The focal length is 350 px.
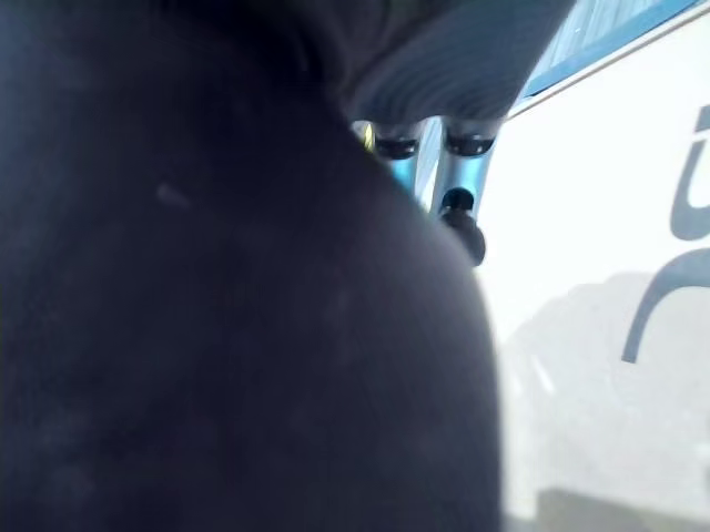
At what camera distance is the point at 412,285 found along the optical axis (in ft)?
0.227

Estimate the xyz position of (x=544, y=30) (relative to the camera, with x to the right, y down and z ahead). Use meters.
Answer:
(0.039, -0.047, 0.065)

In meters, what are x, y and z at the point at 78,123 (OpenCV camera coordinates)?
(-0.034, -0.021, 0.047)

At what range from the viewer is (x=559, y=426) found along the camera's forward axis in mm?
193

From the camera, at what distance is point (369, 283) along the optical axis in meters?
0.064

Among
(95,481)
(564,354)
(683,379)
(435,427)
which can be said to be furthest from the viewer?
(564,354)

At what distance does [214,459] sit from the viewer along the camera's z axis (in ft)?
0.154

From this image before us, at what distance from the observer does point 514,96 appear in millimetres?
82

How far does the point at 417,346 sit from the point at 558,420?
179mm

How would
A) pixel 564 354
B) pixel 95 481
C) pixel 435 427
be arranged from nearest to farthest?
pixel 95 481, pixel 435 427, pixel 564 354

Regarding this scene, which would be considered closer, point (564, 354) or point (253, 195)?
point (253, 195)

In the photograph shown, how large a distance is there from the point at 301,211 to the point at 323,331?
0.82 inches

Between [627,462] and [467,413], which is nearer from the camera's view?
[467,413]

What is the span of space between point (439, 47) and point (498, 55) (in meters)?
0.013

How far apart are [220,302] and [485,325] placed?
0.058 metres

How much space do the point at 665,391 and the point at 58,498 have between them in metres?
0.217

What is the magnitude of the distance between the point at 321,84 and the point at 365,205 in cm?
2.4

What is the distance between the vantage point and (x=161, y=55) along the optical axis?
0.050m

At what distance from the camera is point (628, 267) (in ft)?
0.641

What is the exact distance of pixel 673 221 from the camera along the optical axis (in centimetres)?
18.5

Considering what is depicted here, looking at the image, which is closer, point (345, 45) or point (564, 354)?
point (345, 45)

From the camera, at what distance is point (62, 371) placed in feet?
0.143

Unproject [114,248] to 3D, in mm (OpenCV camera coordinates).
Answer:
(-30, -5, 48)
